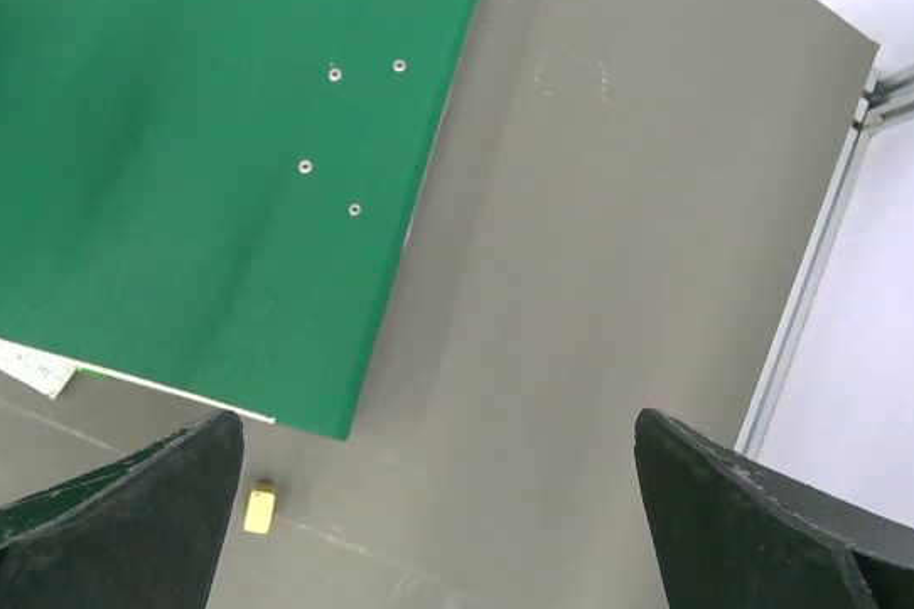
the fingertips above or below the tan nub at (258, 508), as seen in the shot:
above
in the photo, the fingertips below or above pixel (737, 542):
above
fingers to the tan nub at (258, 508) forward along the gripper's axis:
3.1 inches
